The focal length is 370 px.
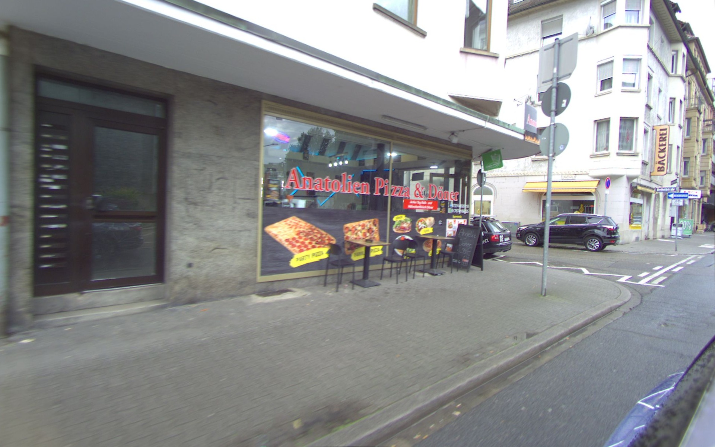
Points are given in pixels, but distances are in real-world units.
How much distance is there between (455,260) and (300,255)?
13.9 feet

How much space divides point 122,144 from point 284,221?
2394 mm

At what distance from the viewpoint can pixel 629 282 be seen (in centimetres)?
907

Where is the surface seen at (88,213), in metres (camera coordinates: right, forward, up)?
(-3.21, 4.49, 0.07)

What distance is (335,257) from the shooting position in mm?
6565

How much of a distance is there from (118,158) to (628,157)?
2298cm

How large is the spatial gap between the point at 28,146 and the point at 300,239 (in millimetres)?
3556

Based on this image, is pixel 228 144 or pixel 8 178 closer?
pixel 8 178

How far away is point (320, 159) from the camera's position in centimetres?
1132

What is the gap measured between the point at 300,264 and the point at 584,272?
27.8ft

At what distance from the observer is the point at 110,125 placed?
15.0 ft

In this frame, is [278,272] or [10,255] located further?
[278,272]

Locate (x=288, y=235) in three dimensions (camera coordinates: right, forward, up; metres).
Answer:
(-1.03, 5.98, -0.26)

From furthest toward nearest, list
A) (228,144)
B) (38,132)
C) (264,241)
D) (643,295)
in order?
(643,295) > (264,241) > (228,144) > (38,132)

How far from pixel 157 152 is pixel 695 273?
13.4 meters

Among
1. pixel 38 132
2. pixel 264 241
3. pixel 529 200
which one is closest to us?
pixel 38 132

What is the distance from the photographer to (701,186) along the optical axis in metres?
37.9

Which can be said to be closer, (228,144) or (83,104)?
(83,104)

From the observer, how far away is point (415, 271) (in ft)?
25.9

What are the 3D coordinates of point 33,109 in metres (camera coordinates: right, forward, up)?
(-3.32, 3.85, 1.10)

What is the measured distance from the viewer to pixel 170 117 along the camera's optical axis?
5011 millimetres

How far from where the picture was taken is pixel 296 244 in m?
6.08

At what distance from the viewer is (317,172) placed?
38.9 ft
